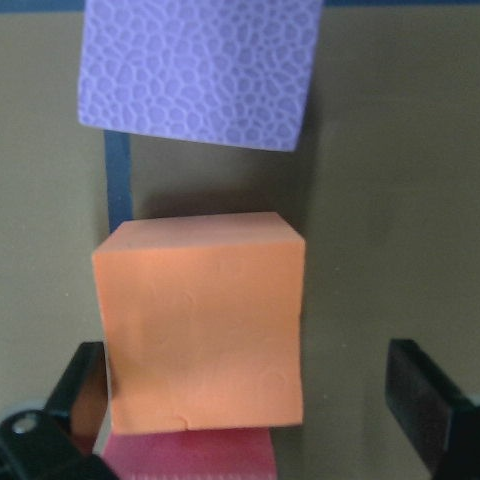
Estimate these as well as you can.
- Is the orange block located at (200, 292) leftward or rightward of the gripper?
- Left
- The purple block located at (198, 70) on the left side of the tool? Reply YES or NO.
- YES
